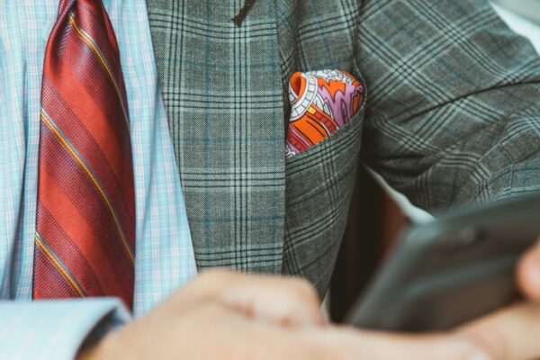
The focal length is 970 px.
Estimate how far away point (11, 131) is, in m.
0.723
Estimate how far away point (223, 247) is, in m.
0.757
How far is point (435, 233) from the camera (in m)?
0.438
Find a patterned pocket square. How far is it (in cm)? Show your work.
Location: (319, 106)
Endpoints: (286, 156), (347, 73)
Apparent span = sqrt((347 - 286)^2 + (156 - 73)^2) = 103 px
Real span ≈ 8.5 cm
Depth = focal length * real span / apparent span = 970 * 8.5 / 103 = 80.0 cm
